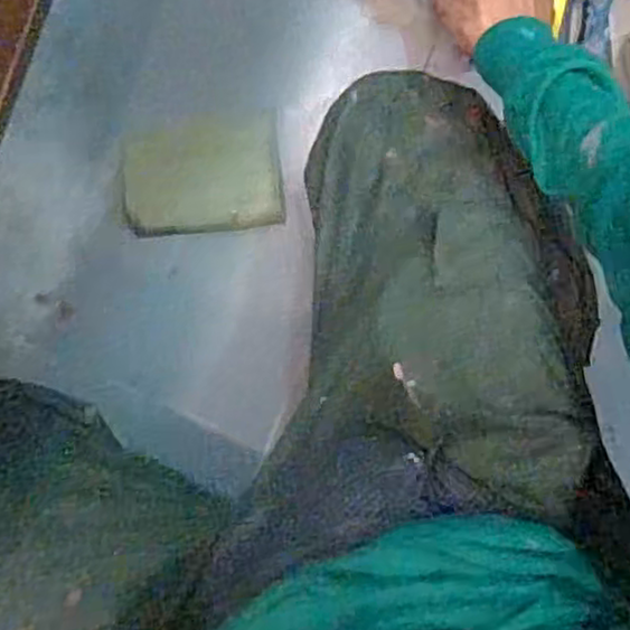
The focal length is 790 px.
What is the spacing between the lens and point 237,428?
29.07 inches

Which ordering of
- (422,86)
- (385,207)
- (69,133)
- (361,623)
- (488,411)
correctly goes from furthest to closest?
(69,133) → (422,86) → (385,207) → (488,411) → (361,623)

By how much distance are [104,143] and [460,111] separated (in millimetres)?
323

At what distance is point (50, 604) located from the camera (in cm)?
54.3

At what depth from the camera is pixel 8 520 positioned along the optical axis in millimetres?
559

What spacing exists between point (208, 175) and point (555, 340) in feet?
1.220

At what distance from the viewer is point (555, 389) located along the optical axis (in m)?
0.442

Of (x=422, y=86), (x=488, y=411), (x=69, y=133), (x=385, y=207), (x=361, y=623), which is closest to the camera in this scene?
(x=361, y=623)

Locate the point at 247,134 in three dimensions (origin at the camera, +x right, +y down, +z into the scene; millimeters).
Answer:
(-59, -159, 692)

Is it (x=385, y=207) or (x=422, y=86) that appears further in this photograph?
(x=422, y=86)

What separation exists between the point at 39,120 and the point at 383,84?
0.312 meters

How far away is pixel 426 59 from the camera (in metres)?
0.666

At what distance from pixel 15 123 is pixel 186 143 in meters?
0.145

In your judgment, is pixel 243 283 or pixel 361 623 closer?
pixel 361 623

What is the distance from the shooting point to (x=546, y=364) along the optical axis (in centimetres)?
44.6

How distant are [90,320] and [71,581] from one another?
25.3 centimetres

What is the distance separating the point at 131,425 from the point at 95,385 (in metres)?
0.048

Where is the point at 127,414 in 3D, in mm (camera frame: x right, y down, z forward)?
(-166, 86, 747)

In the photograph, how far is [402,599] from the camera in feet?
1.345

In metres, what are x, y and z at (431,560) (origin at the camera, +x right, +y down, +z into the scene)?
(0.060, 0.123, 0.421)

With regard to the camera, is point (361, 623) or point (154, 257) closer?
point (361, 623)

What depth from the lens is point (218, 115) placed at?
0.691 metres

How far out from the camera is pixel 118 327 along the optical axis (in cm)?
73.8
